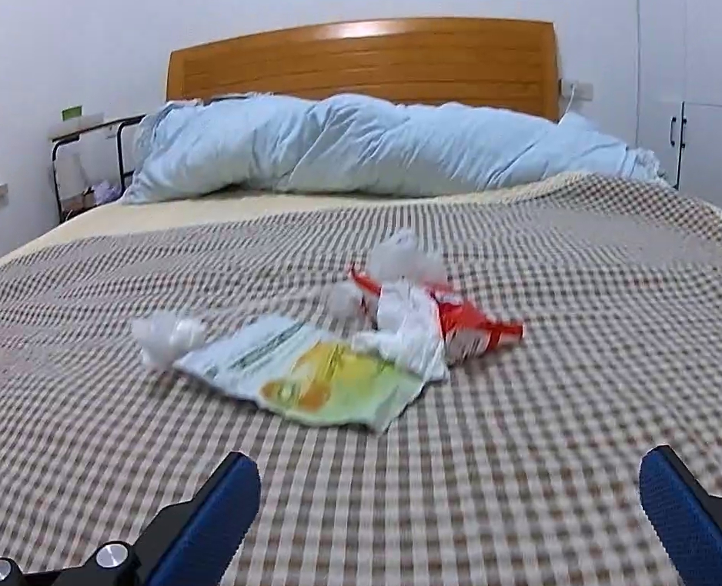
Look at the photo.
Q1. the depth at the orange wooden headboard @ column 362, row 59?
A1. 1.881 m

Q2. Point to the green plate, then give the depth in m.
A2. Not in the image

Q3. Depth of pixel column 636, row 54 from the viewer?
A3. 1.773 m

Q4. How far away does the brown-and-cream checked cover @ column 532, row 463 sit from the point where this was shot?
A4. 0.243 m

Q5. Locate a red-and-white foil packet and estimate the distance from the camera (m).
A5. column 482, row 328, 0.363 m

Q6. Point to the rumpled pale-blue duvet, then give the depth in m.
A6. column 378, row 144, 0.962 m

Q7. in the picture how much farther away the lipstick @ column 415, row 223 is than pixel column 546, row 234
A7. Can't see any lipstick

